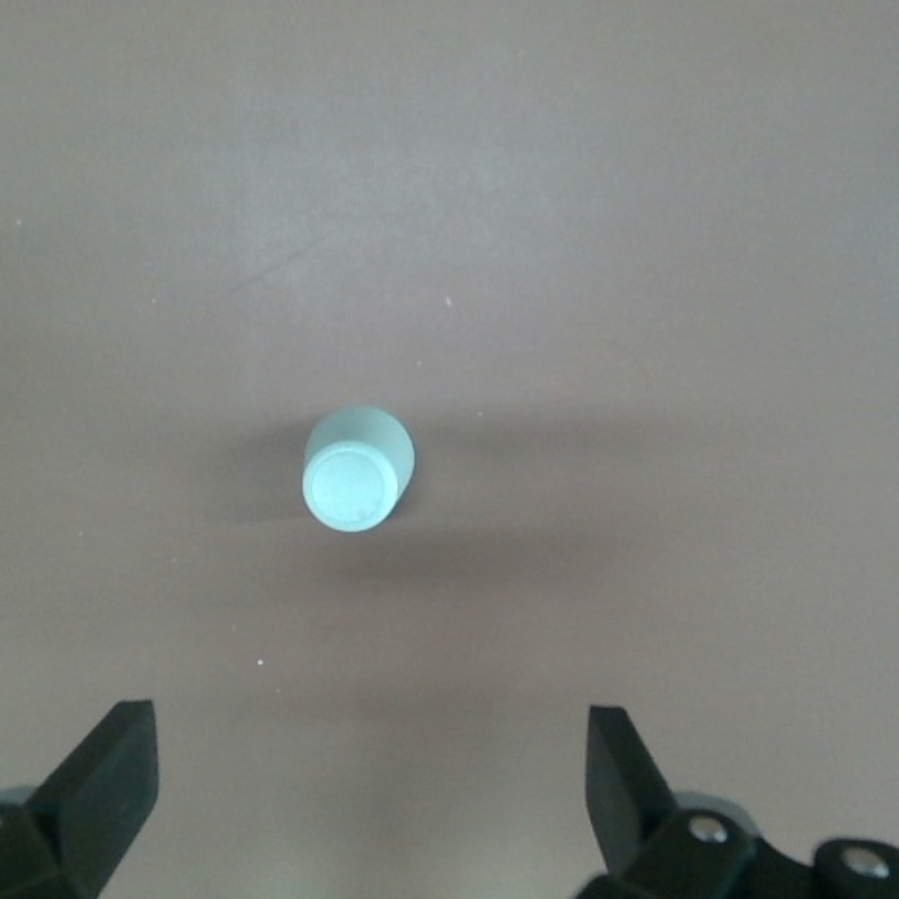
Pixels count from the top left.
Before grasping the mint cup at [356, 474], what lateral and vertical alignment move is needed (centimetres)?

2.9 to the left / 1.8 up

